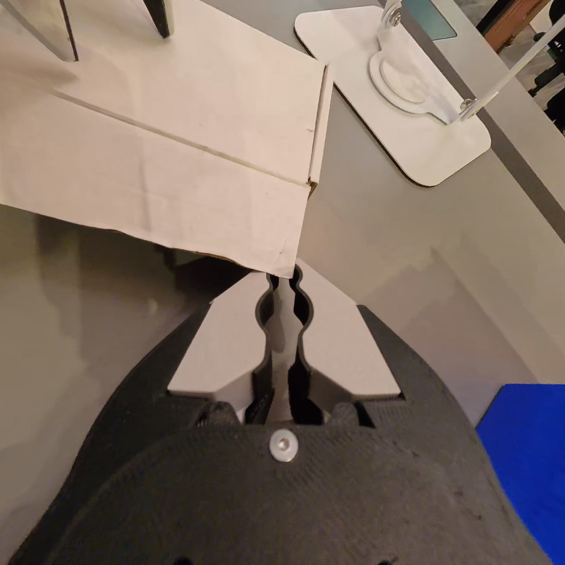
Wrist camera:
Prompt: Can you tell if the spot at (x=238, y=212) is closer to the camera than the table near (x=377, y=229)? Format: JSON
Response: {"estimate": true}

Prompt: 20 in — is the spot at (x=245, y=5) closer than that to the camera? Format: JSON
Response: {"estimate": true}

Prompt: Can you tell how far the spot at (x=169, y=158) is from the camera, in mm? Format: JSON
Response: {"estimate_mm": 108}

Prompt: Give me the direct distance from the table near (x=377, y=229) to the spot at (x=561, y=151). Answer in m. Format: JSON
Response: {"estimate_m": 0.373}

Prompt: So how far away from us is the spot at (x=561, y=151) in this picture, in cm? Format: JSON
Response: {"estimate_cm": 33.8}

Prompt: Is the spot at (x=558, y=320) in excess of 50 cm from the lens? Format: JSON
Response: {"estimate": false}

